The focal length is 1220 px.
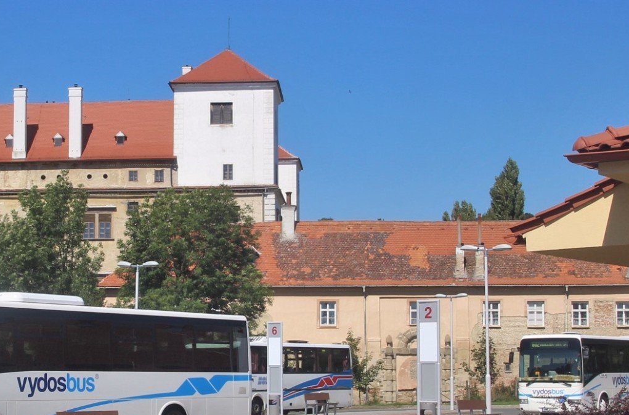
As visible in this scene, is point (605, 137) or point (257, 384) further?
point (257, 384)

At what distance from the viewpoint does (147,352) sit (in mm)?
26476

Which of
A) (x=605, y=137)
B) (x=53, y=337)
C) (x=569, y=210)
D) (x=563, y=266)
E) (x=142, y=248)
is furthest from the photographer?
(x=563, y=266)

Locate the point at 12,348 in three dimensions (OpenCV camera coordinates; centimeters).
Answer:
(-587, 274, 2318)

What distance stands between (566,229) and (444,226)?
2432 inches

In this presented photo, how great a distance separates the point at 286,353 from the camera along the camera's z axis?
53542 mm

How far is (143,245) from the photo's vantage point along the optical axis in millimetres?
60056

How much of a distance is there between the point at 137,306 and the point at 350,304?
19.0 metres

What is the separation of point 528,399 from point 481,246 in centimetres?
576

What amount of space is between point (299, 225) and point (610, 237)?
63226 mm

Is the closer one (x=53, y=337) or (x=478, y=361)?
(x=53, y=337)

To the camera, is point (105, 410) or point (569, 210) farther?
point (105, 410)

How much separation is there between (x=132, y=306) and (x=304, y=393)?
428 inches

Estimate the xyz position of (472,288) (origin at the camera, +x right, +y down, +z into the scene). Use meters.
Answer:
(9.00, 4.65, 70.89)

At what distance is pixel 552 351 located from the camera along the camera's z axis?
44.3 meters

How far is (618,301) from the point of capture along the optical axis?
71.0 m

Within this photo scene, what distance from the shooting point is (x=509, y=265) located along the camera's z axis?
236 feet

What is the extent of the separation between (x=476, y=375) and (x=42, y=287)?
81.2ft

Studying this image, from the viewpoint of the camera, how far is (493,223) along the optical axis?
2979 inches

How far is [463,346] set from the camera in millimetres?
70010

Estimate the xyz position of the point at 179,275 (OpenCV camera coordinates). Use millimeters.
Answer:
(-6631, 3362, 59519)

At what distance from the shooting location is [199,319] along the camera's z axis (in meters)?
28.0

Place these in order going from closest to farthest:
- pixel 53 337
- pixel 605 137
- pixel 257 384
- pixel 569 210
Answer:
1. pixel 605 137
2. pixel 569 210
3. pixel 53 337
4. pixel 257 384
